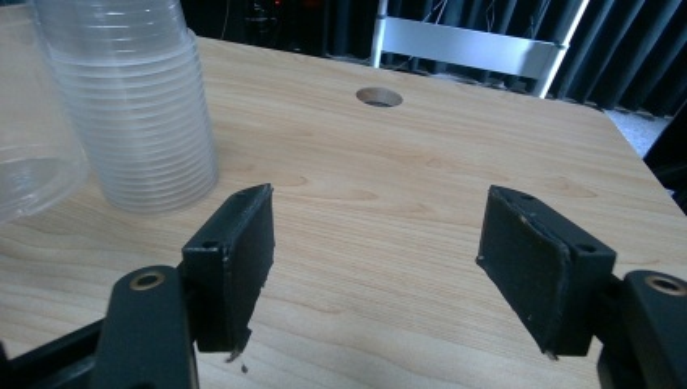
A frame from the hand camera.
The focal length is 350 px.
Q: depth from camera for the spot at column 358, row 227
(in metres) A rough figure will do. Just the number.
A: 0.22
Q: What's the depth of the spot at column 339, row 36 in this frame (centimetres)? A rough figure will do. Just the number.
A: 211
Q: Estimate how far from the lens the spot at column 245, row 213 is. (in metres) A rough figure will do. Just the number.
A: 0.08
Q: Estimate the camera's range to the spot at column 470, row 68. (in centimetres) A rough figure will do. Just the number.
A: 201
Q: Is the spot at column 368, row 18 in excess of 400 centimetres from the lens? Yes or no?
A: No.
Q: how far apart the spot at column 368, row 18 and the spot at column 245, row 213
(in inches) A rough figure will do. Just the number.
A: 86
